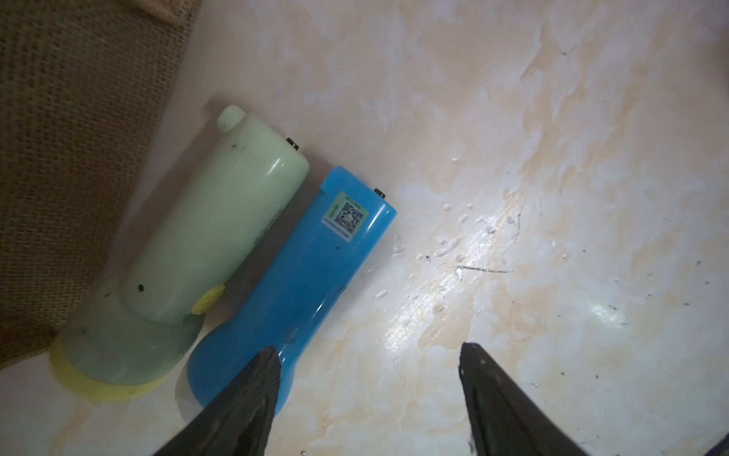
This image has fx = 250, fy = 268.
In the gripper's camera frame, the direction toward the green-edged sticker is up.
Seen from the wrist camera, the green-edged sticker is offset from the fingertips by 1 cm to the left.
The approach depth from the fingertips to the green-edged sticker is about 3 cm.
